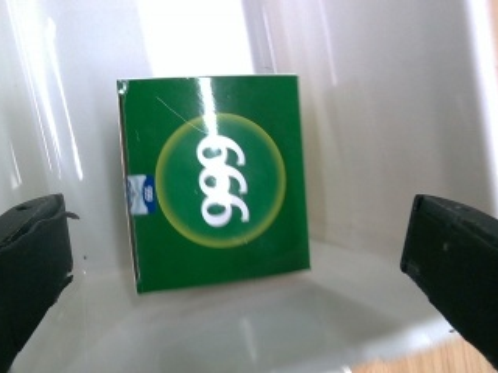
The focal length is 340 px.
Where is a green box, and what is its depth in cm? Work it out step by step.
Position in the image: (212, 137)
Opposite edges: (207, 77), (221, 282)
Span in pixels = sqrt((221 - 207)^2 + (282 - 77)^2) = 205 px
Actual span: about 8.7 cm
Depth = focal length * actual span / span in pixels = 340 * 8.7 / 205 = 14.4 cm
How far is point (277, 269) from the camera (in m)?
0.149
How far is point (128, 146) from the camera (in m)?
0.136
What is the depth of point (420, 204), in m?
0.082
